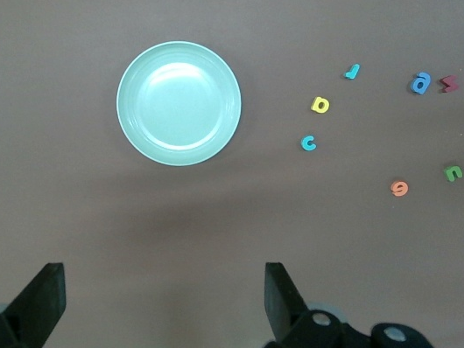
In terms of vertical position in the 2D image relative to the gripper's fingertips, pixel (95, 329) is further down.
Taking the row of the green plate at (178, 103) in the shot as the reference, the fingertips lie below it.
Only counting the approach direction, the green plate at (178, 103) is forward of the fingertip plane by 40.3 centimeters.
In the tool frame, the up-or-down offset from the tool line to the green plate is 9.0 centimeters up.
